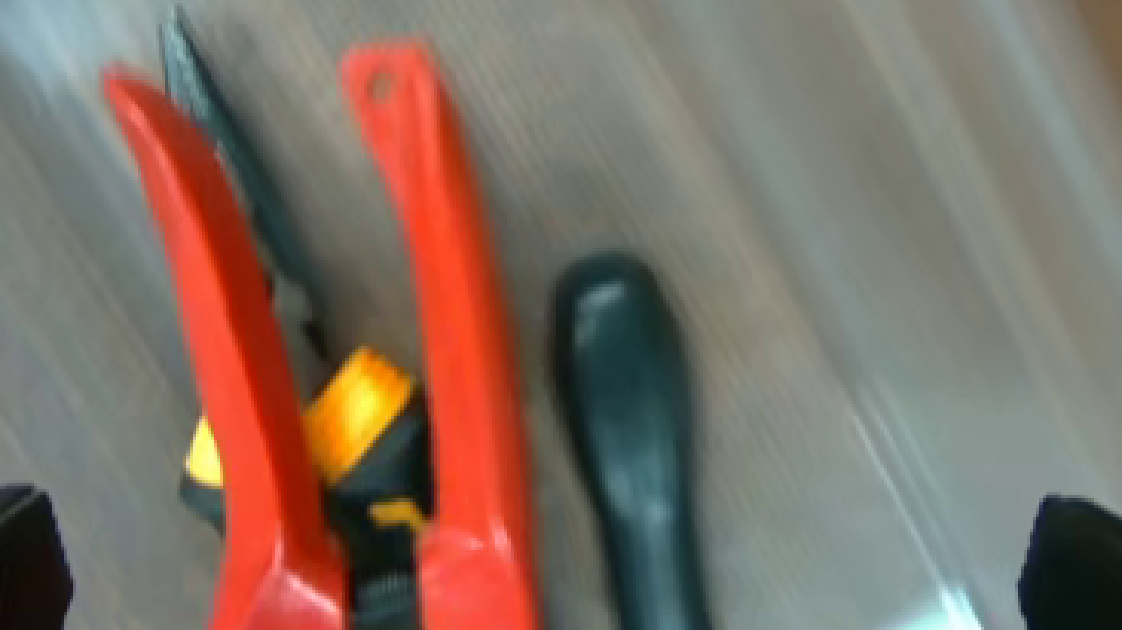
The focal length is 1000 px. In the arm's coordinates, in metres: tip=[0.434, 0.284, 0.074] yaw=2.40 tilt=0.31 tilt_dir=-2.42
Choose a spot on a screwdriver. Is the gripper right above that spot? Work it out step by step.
Screwdriver: at (612, 325)
Going straight down, the gripper lands at: (533, 327)
Offset right in the image ≈ 0.013 m
Offset up in the image ≈ 0.002 m
Image right, in the arm's axes = (cos(yaw), sin(yaw)) = (cos(2.40), sin(2.40)) = (-0.737, 0.675)
Image up, in the arm's axes = (-sin(yaw), cos(yaw)) = (-0.675, -0.737)
Move = offset right × image right + offset up × image up = 0.013 × (-0.737, 0.675) + 0.002 × (-0.675, -0.737) = (-0.011, 0.007) m
Target = tip + move = (0.434, 0.284) + (-0.011, 0.007) = (0.423, 0.291) m
Distance to move = √((-0.011)² + 0.007²) = 0.013 m
Lined up (within 0.02 m)? 0.013 < 0.02, so yes
